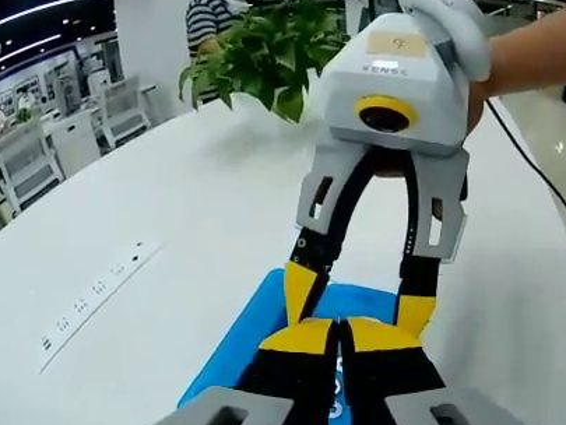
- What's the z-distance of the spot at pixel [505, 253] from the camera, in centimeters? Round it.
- 29 cm or so.
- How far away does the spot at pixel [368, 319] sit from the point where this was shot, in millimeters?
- Roughly 109 mm from the viewpoint.
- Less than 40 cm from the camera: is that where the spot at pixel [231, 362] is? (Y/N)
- Y
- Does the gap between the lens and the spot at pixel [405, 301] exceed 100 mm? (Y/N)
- Y
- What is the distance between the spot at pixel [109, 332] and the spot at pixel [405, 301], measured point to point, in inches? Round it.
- That's roughly 13 in.
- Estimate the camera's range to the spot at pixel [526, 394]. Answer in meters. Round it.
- 0.15 m from the camera.
